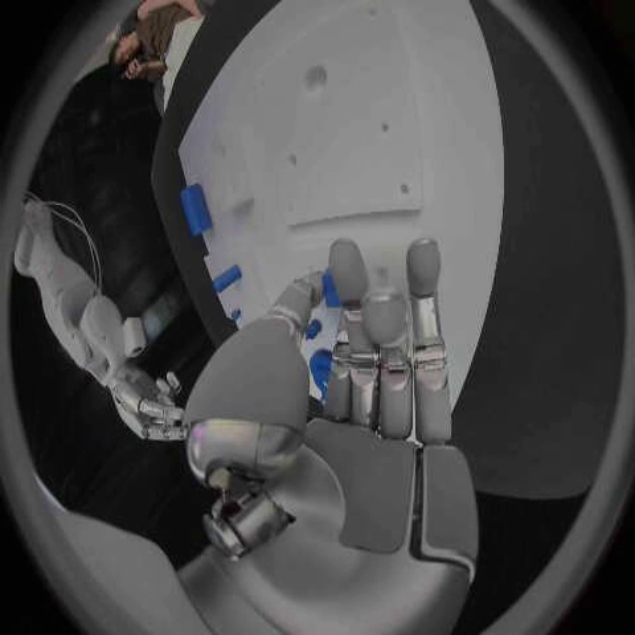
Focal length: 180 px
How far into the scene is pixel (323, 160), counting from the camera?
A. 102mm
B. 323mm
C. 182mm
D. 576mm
A
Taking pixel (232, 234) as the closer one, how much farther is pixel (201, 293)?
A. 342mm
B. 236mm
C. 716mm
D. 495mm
B
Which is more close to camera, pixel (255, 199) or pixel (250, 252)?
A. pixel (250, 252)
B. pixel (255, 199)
B
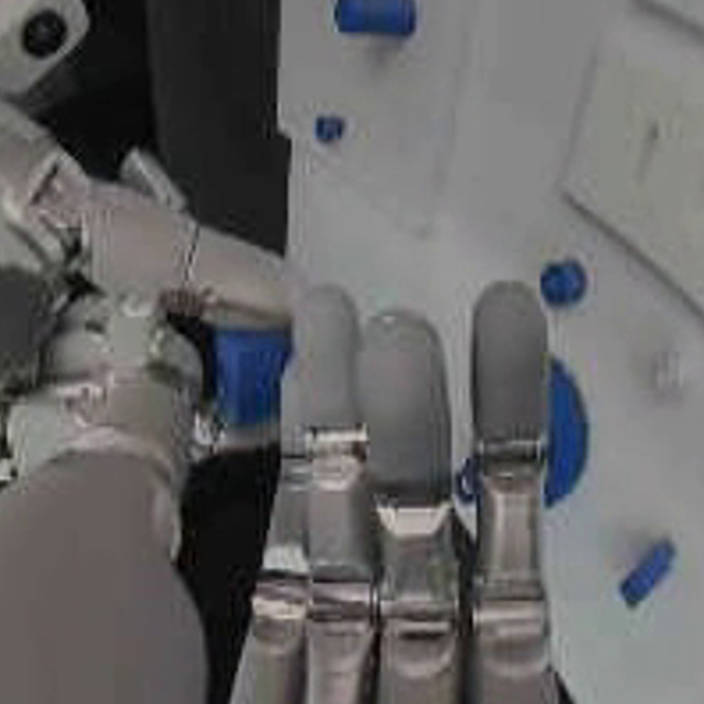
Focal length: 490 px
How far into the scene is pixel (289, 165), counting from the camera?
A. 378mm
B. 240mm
A
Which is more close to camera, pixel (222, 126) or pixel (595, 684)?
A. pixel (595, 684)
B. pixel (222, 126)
A
